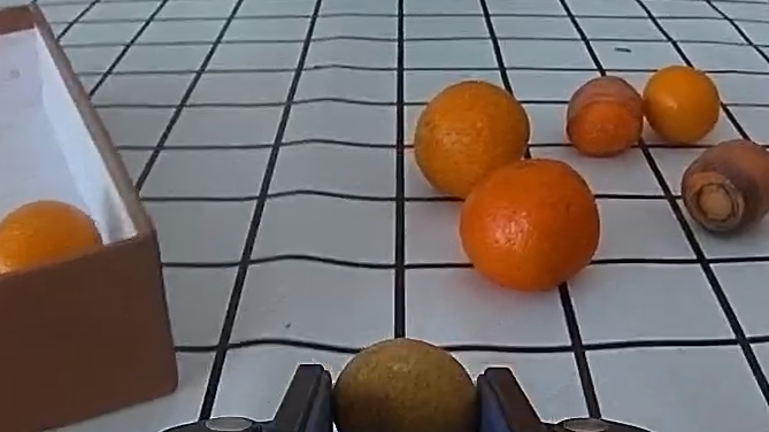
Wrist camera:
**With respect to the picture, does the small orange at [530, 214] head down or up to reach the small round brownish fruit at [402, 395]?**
down

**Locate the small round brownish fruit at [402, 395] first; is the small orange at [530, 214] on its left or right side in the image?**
right

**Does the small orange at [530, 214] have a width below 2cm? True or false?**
false

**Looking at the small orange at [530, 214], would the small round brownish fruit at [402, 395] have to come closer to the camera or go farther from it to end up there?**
farther

